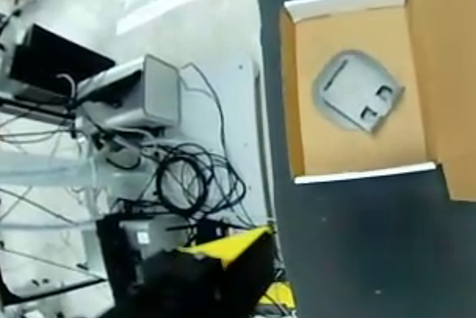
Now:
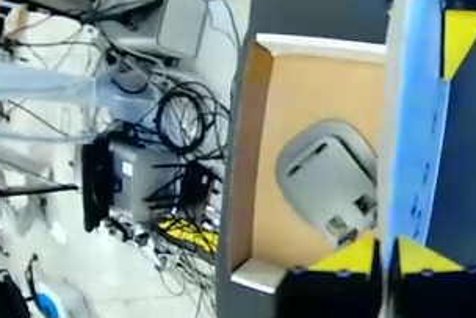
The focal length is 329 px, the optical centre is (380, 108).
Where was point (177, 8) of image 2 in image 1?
[154, 78]
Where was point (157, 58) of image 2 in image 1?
[145, 130]
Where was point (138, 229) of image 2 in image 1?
hidden
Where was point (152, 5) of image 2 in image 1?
[130, 80]
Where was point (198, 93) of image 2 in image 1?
[190, 152]
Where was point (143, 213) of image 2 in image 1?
hidden
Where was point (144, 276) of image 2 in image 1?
out of view
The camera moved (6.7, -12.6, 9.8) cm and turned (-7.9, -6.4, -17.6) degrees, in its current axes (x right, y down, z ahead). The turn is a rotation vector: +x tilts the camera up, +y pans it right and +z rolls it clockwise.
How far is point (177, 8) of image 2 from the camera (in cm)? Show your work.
In image 1: (154, 78)
Lens distortion: too large to triangulate
Estimated depth ≈ 86.7 cm
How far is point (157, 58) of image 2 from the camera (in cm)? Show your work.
In image 1: (145, 130)
Lens distortion: too large to triangulate
Estimated depth ≈ 91.7 cm
